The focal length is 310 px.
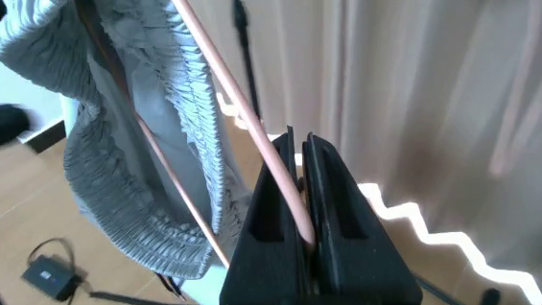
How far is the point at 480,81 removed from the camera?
64.9 centimetres

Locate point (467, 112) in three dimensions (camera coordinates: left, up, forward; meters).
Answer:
(-0.458, 0.092, 0.714)

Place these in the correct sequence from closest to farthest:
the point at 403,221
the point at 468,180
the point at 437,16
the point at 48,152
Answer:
the point at 437,16, the point at 468,180, the point at 403,221, the point at 48,152

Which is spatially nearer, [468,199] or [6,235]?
[468,199]

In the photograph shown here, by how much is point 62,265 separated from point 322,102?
3.900 ft

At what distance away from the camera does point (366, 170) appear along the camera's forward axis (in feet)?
3.559

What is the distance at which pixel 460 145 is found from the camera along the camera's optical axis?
789 millimetres

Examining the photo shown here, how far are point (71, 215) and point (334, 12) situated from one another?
1.375m

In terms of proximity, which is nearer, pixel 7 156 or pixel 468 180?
pixel 468 180

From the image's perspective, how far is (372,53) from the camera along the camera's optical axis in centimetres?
75.2

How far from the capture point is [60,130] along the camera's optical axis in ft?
5.717

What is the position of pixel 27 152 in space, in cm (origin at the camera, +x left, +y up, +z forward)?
(132.9, -0.3, 172.1)

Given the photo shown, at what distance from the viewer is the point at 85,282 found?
1.184 meters

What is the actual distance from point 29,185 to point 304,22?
1.570m

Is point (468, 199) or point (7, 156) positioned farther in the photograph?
point (7, 156)

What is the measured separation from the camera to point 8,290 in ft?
4.000

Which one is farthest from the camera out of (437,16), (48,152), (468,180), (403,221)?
(48,152)

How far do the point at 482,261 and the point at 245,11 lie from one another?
1.072m

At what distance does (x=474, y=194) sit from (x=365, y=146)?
0.331m

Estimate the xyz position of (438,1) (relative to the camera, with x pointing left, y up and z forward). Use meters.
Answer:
(-0.323, 0.291, 0.593)

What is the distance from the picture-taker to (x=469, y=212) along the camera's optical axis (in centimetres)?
92.0

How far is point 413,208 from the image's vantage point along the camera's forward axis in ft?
3.510

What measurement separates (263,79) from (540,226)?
35.94 inches
